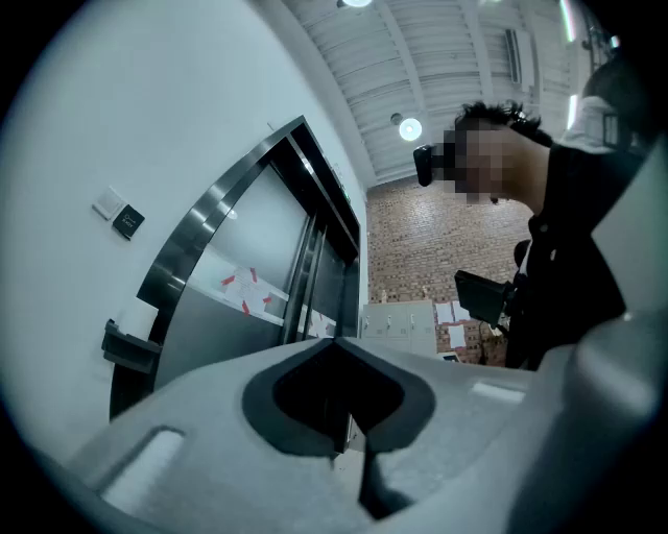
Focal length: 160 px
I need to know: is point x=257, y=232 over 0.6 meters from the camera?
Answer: Yes
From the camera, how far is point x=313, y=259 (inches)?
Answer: The camera is 62.4 inches from point x=313, y=259.
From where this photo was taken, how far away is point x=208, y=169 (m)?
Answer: Depth: 0.583 meters.
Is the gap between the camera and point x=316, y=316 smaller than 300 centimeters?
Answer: Yes
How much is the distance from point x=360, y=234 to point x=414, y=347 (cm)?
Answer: Estimated: 186.8 centimeters.
